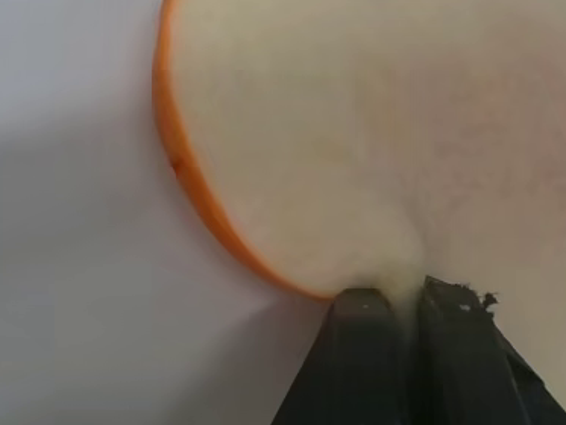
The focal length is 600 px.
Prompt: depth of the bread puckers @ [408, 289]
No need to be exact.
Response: Maybe 9cm.

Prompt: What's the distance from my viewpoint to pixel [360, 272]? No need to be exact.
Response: That's 9cm.

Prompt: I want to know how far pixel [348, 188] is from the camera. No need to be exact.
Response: Somewhere near 10cm.

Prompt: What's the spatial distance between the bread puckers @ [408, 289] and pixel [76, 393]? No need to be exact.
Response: Somewhere around 5cm.

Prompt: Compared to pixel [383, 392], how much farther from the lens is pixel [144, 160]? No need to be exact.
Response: Depth difference is 3cm.

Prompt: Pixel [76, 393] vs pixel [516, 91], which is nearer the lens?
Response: Pixel [76, 393], I think.

